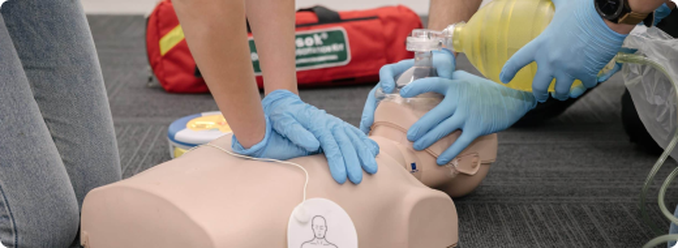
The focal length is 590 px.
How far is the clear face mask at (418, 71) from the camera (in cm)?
120.0
